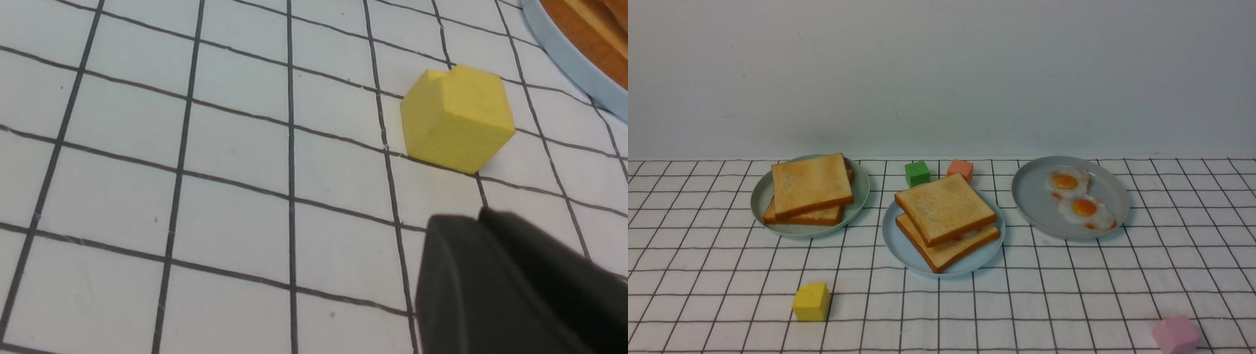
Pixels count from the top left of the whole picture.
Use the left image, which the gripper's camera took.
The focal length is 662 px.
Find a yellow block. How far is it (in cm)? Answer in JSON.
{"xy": [456, 119], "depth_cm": 28.8}
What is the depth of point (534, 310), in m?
0.09
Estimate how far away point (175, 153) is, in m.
0.27
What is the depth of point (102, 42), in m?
0.30
